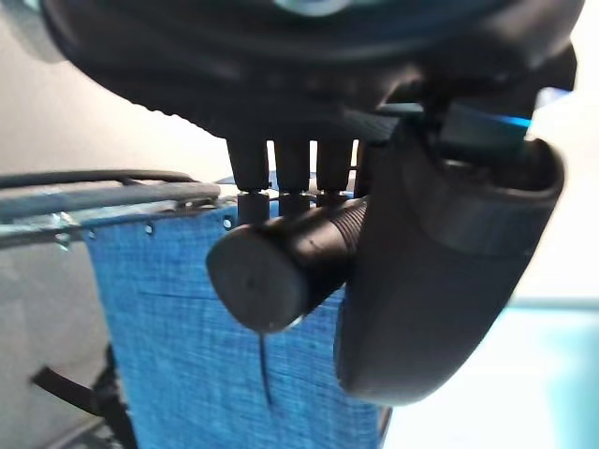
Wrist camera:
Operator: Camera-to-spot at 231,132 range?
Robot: around 0.073 meters
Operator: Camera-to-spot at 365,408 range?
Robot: around 0.190 meters
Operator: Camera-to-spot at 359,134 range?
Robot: around 0.073 meters
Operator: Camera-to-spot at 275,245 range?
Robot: around 0.077 meters
